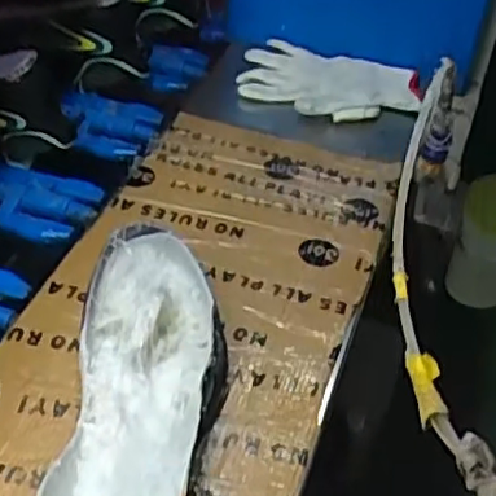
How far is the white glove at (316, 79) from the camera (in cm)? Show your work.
Edges: (244, 59), (420, 99)
Physical span ≈ 19.5 cm
Span in pixels = √((420 − 244)² + (99 − 59)²) = 180 px
Focal length ≈ 800 px
Distance from the camera = focal length × physical span / span in pixels = 800 × 19.5 / 180 = 86.7 cm
